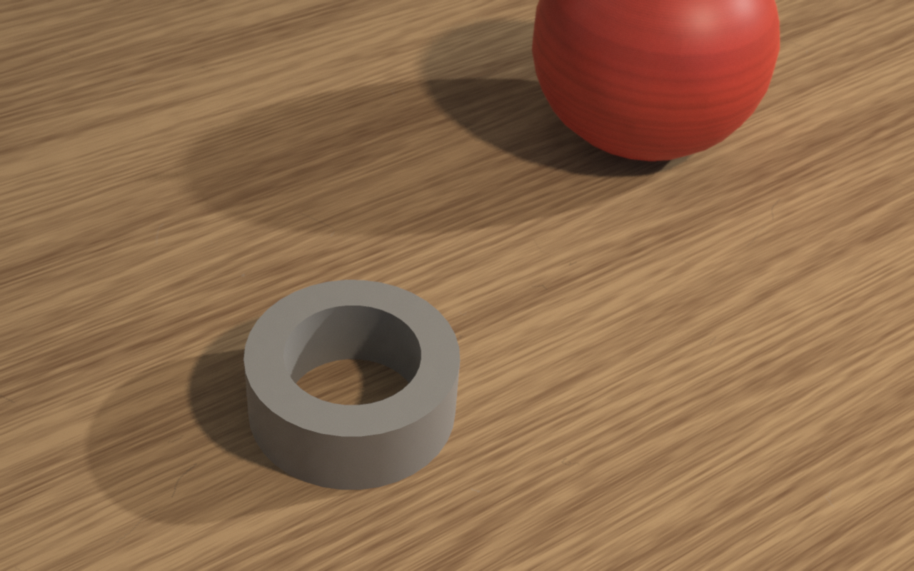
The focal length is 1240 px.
Tell me the distance from the viewpoint to pixel (598, 124). A rough figure will do. Don't use digits.
Answer: Thirty-five centimetres
Does the camera see pixel (269, 265) from a shorter distance than pixel (456, 111)?
Answer: Yes
Checking: how far is pixel (463, 359) from my camera right now? A rough figure will do. Don't use digits.
Answer: Thirty-two centimetres
what depth is pixel (640, 56) at
A rough figure will do. Don't use digits.
Answer: Thirty-four centimetres
What depth does the camera see pixel (266, 453) at? A rough figure will do. Don't use digits.
Answer: Twenty-nine centimetres
Estimate the camera's range to pixel (816, 37). A rough figure will do. Don't use digits.
Answer: Forty-four centimetres
